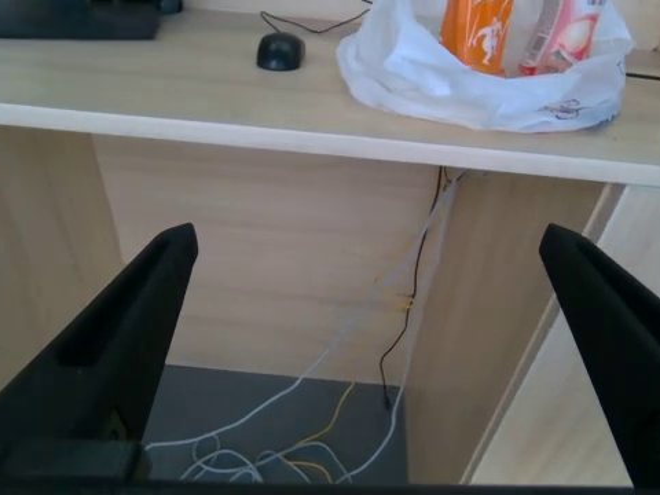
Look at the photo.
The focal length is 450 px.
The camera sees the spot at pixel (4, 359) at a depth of 753 millimetres.
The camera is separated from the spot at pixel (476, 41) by 408 millimetres.
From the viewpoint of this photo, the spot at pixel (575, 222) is 428 millimetres away.
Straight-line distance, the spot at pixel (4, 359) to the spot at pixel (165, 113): 627 millimetres.
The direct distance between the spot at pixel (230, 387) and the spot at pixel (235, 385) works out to 15 millimetres.
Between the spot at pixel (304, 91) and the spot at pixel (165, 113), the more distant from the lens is the spot at pixel (304, 91).
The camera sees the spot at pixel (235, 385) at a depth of 1204 millimetres.
